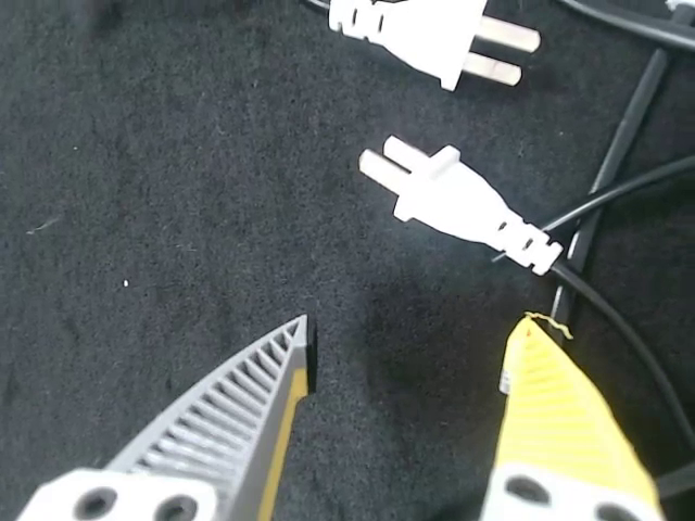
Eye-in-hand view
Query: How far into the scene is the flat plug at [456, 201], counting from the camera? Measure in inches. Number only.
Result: 4.8
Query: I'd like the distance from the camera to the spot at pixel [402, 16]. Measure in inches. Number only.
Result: 5.0
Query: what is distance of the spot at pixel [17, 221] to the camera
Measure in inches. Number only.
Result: 7.7
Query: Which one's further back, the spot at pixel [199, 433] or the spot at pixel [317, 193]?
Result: spot at pixel [317, 193]
